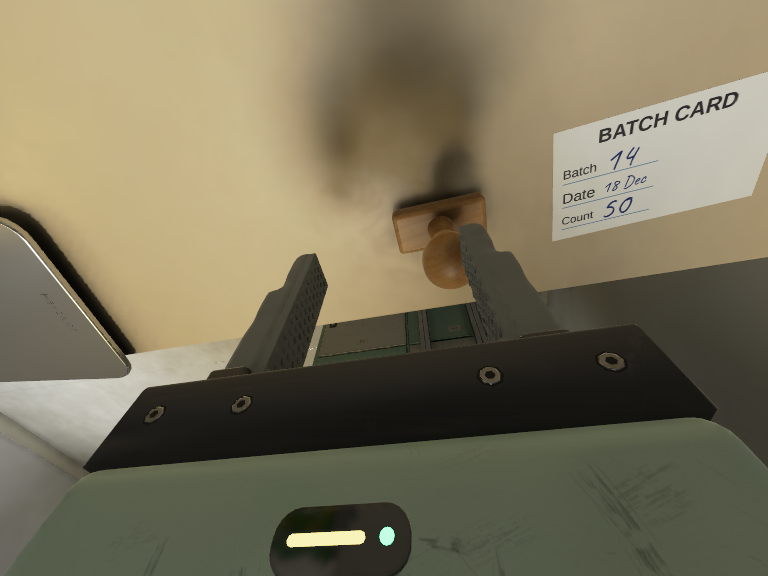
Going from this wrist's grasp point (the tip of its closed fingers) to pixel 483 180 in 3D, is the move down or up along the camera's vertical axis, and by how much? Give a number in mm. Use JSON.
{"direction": "up", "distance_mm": 57}

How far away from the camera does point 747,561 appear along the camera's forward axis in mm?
32

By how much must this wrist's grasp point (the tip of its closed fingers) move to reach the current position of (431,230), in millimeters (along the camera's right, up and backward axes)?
(28, 22, -51)

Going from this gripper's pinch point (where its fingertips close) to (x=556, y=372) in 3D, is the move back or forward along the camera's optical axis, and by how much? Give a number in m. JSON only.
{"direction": "back", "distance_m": 0.096}

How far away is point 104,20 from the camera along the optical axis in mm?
167

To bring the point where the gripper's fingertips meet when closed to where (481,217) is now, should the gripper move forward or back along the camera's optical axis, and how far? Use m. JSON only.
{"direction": "forward", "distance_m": 0.055}

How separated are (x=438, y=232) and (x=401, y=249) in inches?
1.55

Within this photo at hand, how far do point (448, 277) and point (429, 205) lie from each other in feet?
0.221

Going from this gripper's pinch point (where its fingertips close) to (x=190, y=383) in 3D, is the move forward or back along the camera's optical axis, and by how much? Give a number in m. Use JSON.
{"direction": "back", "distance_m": 0.078}

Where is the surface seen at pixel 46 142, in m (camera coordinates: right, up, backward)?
(-0.219, 0.094, -0.203)

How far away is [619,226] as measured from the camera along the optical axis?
226 mm

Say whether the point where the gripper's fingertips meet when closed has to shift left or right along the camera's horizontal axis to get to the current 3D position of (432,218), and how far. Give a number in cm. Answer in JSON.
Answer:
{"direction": "right", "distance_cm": 3.0}

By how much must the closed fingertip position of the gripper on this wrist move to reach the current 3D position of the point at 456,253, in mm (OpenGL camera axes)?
(35, 3, -9)

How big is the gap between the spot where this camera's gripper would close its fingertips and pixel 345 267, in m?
0.105

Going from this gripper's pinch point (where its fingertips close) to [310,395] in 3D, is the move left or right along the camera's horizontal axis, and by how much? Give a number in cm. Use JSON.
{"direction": "left", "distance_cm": 1.7}

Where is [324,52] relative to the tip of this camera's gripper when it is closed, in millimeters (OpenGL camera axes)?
(-35, 115, -21)

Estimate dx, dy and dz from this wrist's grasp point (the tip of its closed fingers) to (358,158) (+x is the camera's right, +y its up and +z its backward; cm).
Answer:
(-1.9, 7.0, -5.2)

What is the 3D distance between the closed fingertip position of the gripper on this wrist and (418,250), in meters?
0.075

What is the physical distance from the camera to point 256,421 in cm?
6.1
